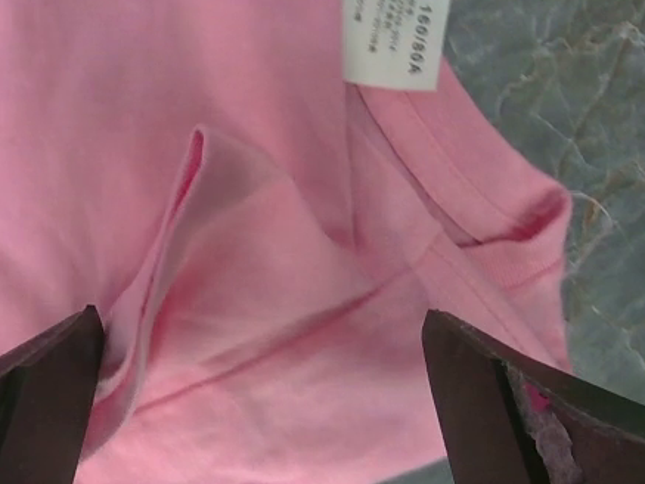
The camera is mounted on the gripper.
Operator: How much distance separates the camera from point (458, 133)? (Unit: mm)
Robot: 159 mm
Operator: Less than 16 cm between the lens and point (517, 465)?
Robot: yes
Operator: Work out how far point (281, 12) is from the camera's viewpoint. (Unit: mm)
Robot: 141 mm
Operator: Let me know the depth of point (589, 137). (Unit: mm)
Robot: 180 mm
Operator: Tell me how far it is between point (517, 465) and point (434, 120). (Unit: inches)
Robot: 3.6 in
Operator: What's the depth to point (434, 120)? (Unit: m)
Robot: 0.158 m
